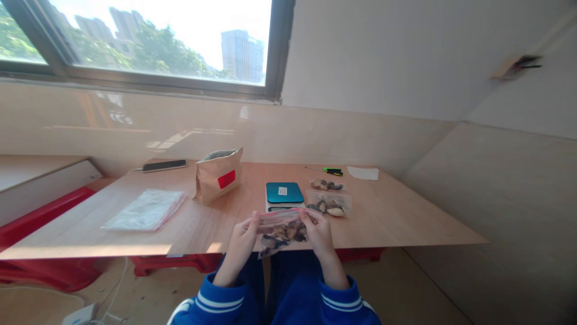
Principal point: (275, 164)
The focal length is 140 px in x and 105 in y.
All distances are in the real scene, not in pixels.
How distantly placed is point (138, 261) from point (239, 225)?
0.782m

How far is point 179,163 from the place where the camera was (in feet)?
2.223

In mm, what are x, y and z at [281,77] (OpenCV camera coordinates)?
(23, -427, 535)

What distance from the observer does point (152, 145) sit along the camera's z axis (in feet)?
7.188

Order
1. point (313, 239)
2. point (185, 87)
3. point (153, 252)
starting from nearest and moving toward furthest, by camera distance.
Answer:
point (313, 239)
point (153, 252)
point (185, 87)

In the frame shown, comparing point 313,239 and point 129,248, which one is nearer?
point 313,239

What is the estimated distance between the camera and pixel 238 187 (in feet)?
1.873

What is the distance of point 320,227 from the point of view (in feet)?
0.965

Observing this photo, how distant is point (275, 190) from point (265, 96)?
1.622 feet

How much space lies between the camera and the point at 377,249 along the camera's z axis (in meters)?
0.942

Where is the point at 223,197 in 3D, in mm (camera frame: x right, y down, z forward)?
(-185, 159, 512)

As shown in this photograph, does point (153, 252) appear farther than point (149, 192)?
No

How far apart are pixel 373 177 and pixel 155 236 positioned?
883mm

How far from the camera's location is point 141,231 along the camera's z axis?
0.360 m

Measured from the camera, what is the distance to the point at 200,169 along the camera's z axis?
0.373m

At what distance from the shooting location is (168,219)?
1.326 feet

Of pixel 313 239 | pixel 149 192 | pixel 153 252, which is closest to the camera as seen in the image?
pixel 313 239

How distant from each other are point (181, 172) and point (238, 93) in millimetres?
496

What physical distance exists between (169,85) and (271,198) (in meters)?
0.676

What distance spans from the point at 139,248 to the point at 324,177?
676mm

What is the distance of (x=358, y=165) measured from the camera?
30.85 inches

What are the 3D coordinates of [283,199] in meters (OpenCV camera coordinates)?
(0.028, 0.165, 0.497)
